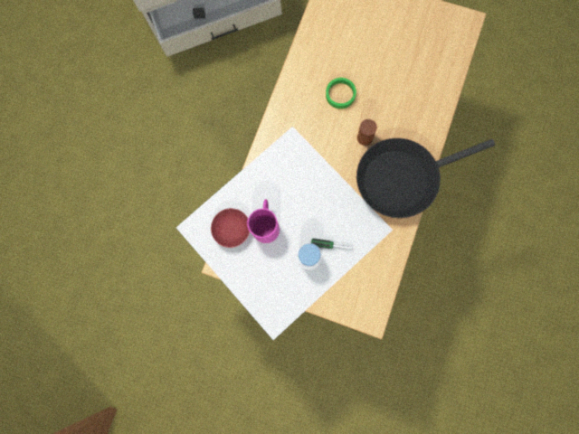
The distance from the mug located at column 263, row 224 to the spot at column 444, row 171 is 1.10 m.
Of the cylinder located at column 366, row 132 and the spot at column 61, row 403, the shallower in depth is the cylinder located at column 366, row 132.
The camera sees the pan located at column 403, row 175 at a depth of 1.42 m.
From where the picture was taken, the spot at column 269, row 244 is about 1.41 m away.
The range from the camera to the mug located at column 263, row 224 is 1.41 m.
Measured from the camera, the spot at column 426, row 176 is 1.42 m away.
